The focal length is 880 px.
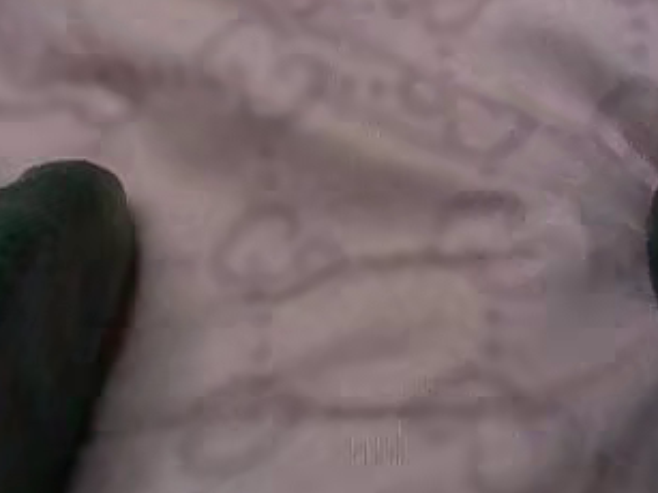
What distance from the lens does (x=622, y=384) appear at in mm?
90

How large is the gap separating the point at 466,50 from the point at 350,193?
0.075 ft

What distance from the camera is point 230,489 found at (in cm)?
8.6

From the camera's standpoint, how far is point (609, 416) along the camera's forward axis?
3.48 inches

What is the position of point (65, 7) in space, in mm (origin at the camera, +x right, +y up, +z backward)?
(-36, 32, -116)

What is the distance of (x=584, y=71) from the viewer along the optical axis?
100 millimetres

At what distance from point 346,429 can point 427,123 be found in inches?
1.41

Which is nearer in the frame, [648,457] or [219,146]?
[648,457]

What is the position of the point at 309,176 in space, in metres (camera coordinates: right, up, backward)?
(-0.002, 0.008, -0.103)

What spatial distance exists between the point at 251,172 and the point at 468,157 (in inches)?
1.03

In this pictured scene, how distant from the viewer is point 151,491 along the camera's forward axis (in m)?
0.085

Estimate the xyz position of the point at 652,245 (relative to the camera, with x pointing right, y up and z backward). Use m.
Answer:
(0.035, 0.000, -0.093)

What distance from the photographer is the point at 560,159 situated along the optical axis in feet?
0.322

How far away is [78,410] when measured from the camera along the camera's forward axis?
3.45 inches

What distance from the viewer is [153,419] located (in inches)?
3.56

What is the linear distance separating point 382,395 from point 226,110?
4.0cm

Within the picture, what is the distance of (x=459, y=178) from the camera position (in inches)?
3.87

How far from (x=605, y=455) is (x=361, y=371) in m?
0.026
